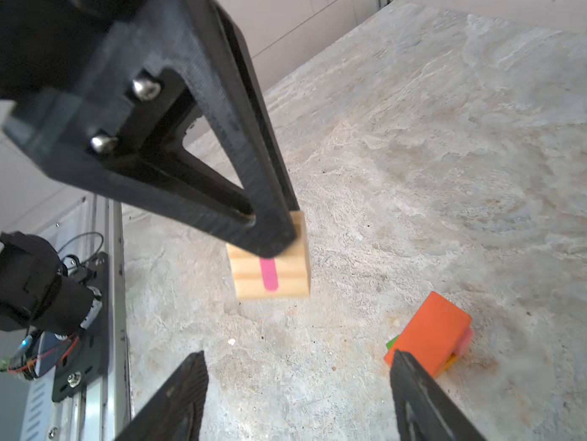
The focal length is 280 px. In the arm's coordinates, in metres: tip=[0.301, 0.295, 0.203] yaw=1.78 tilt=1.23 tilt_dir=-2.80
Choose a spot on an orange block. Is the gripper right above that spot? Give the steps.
Orange block: at (437, 328)
Going straight down, the gripper lands at: (374, 434)
Gap right in the picture ≈ 0.061 m
Gap up in the picture ≈ 0.047 m
Picture right, in the arm's axes = (cos(yaw), sin(yaw)) = (cos(1.78), sin(1.78)) = (-0.208, 0.978)
Picture up, in the arm's axes = (-sin(yaw), cos(yaw)) = (-0.978, -0.208)
Move = gap right · picture right + gap up · picture up = 0.061 · (-0.208, 0.978) + 0.047 · (-0.978, -0.208) = (-0.059, 0.050) m
Target = tip + move = (0.301, 0.295) + (-0.059, 0.050) = (0.242, 0.345) m
Length of the move = √((-0.059)² + 0.050²) = 0.077 m
Lined up (within 0.02 m)? 0.077 ≥ 0.02, so no
